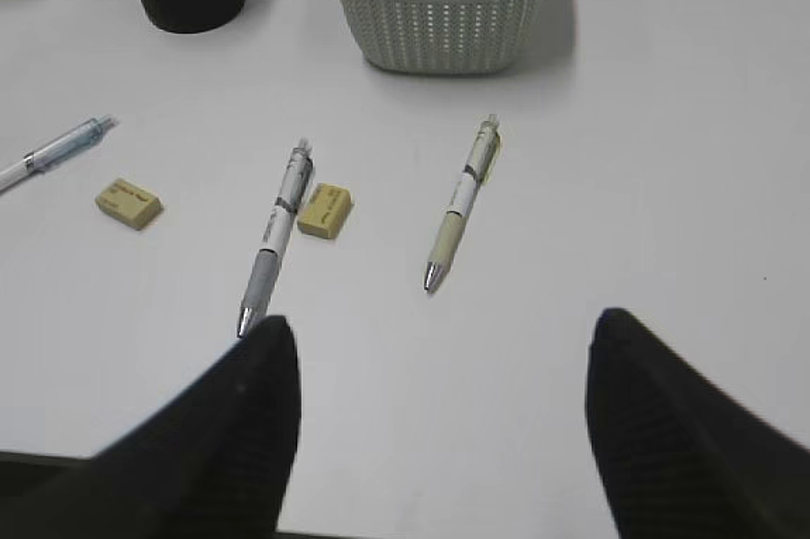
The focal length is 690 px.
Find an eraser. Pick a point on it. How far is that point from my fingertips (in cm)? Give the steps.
Where the fingertips would meet: at (447, 368), depth ~ 12.1 cm
Eraser: at (123, 200), depth ~ 41.7 cm
Ahead = object depth - fingertip depth = 41.7 - 12.1 = 29.6 cm
Right of the fingertips ~ -19.7 cm
Down from the fingertips ~ -3.9 cm
Straight-line distance = sqrt(ahead**2 + right**2 + down**2) = sqrt(29.6**2 + (-19.7)**2 + (-3.9)**2) = 35.8 cm
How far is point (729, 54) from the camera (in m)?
0.516
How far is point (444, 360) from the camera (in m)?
0.365
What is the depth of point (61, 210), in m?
0.425
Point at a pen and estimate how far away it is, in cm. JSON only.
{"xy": [486, 144], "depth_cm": 44.8}
